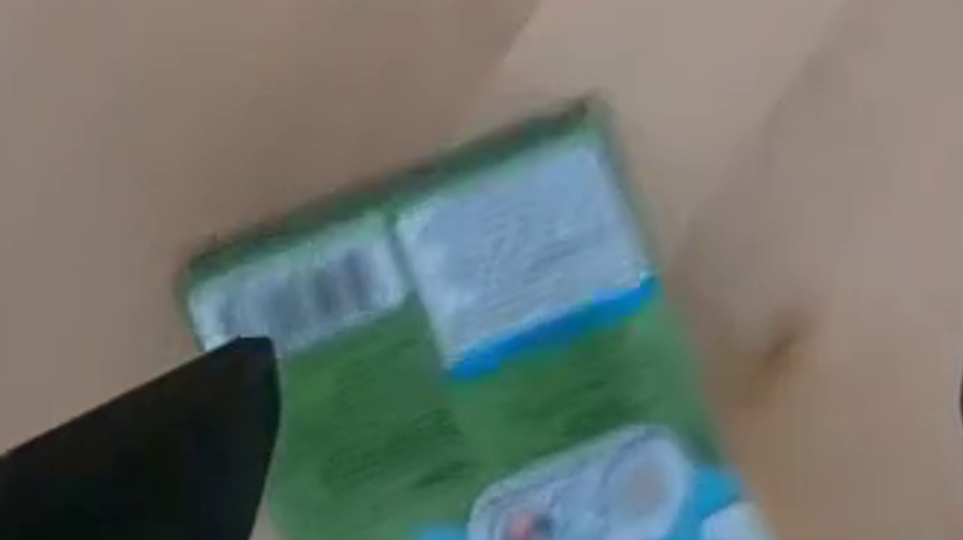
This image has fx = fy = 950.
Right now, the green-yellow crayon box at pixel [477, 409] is 1.7 in from the gripper tips.
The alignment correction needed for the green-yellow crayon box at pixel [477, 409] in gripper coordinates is 0.7 in left and 1.0 in down.
